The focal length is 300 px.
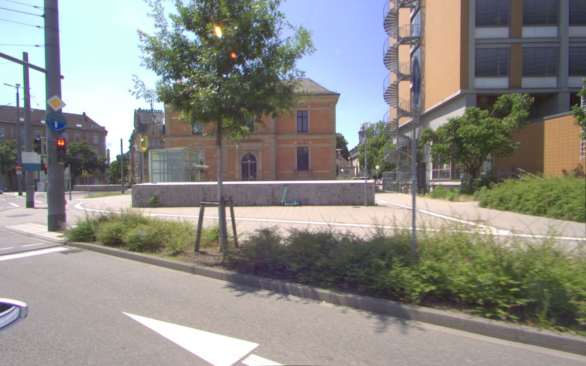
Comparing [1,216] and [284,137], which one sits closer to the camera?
[1,216]

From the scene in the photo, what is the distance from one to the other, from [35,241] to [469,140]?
21.6 meters

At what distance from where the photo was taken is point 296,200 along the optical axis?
16.2 meters

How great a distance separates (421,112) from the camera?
408 centimetres

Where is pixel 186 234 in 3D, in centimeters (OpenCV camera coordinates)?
(-270, 111, 755)

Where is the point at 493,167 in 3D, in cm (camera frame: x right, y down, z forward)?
(1398, -140, 2088)

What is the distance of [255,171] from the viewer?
4034cm

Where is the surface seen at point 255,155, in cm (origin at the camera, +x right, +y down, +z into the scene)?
(-436, -361, 3413)

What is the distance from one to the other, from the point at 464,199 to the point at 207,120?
1753 centimetres

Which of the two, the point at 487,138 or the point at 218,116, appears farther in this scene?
the point at 487,138

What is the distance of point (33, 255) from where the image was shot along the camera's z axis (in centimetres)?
682

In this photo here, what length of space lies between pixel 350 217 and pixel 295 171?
75.9ft

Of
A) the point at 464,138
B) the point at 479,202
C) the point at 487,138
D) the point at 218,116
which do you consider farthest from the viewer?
the point at 464,138

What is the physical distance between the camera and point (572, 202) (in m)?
10.4

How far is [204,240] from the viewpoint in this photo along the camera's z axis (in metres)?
7.30

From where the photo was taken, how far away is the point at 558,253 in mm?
3743

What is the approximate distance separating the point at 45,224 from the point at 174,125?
24.8m

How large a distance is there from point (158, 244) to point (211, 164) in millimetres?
28985

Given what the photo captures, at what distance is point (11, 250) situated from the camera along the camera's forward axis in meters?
7.43

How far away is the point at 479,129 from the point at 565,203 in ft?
29.5

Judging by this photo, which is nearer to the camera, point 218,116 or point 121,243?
point 218,116

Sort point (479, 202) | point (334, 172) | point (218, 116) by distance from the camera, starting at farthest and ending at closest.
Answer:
point (334, 172)
point (479, 202)
point (218, 116)

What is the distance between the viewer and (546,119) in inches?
771
